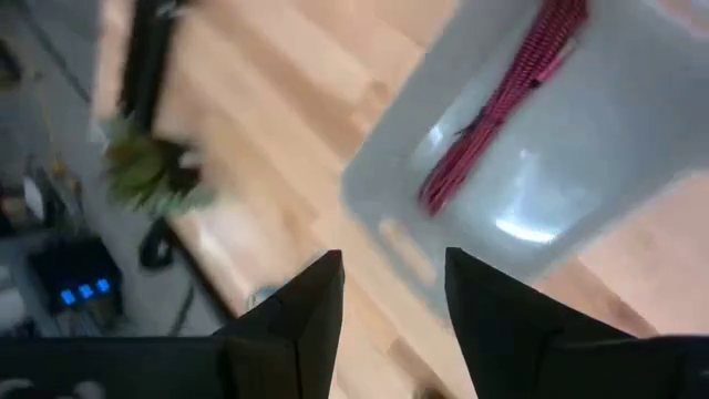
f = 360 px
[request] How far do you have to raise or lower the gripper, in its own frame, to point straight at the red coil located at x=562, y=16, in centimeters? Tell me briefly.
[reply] It's 8.8 centimeters up.
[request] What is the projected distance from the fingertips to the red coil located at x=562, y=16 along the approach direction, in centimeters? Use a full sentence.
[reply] Ignoring sideways offset, the red coil located at x=562, y=16 is ahead of the fingertips along the gripper's pointing direction by 14.2 centimeters.
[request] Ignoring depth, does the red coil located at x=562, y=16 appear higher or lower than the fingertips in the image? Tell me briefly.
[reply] The red coil located at x=562, y=16 is higher in the image.
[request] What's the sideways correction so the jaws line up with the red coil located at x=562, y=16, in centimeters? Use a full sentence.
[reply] For the fingers to line up with the red coil located at x=562, y=16, the hand should shift 11.1 centimeters right.
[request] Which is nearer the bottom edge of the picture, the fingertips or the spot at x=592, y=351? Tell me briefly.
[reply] The spot at x=592, y=351 is closer to the bottom edge than the fingertips.
